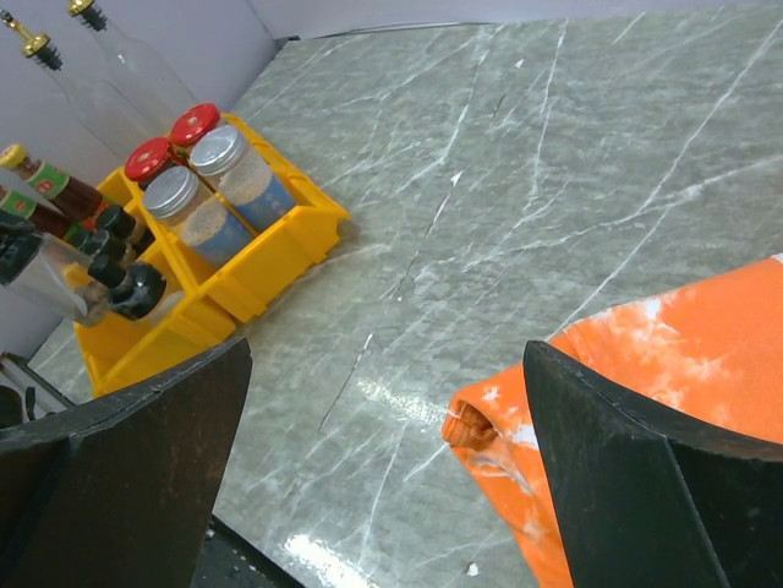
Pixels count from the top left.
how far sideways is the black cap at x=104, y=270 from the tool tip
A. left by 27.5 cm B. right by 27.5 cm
A
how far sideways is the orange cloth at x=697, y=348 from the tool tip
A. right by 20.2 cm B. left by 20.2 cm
A
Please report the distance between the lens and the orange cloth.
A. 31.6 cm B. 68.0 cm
A
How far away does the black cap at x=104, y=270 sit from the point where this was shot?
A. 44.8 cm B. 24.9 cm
A
